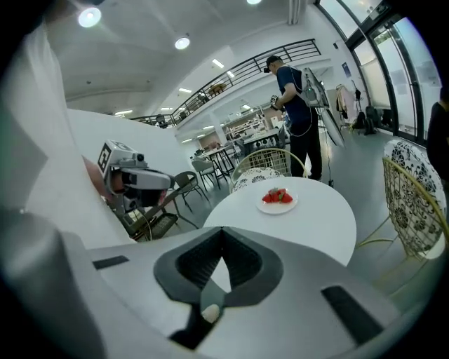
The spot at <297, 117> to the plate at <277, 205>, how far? 1076mm
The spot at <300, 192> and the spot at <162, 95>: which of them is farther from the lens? the spot at <162, 95>
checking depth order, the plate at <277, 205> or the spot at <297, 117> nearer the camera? the plate at <277, 205>
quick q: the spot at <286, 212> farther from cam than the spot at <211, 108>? no
